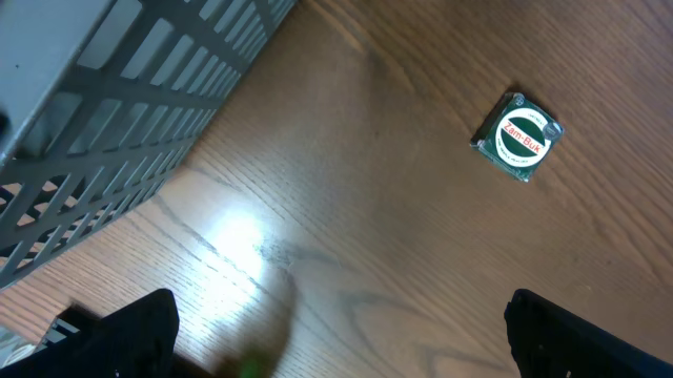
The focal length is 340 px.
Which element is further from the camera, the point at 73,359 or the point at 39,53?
the point at 39,53

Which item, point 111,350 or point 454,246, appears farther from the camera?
point 454,246

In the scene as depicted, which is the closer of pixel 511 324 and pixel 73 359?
pixel 73 359

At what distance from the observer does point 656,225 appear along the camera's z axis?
0.37 meters

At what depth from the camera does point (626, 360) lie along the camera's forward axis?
59 millimetres

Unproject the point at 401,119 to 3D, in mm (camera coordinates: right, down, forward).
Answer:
(62, -71, 342)

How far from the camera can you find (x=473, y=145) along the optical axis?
34.1 cm

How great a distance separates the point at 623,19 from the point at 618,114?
0.306 feet

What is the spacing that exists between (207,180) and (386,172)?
0.18 meters

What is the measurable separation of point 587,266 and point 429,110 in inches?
9.79

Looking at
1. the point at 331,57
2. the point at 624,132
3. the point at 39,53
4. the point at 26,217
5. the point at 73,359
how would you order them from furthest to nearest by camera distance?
the point at 624,132
the point at 331,57
the point at 26,217
the point at 39,53
the point at 73,359

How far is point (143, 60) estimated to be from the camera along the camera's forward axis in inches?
5.34

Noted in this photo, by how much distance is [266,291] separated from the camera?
363mm

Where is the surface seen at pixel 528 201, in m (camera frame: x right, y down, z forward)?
(0.201, 0.012, 0.360)

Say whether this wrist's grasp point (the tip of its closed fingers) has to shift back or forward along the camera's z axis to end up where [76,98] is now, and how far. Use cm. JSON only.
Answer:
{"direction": "forward", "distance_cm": 1.9}

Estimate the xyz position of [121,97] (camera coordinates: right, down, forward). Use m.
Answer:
(-0.090, -0.038, 0.139)

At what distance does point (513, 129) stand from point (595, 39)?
0.424ft

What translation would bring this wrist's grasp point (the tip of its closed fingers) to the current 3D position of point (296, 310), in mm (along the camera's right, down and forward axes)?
(-45, 96, 272)

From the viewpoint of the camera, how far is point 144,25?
0.12 m

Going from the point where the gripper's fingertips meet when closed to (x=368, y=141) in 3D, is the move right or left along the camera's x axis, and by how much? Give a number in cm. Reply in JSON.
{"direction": "right", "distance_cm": 3.1}

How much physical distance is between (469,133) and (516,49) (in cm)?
9.4

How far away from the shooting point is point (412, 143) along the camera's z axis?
1.134 feet

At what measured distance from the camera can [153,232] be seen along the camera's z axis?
349 millimetres

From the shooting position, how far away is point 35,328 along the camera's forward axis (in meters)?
0.36

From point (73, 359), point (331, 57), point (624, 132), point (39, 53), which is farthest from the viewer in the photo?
point (624, 132)

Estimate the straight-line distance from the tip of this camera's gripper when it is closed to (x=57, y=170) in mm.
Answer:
127

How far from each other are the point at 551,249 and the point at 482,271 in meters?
0.08
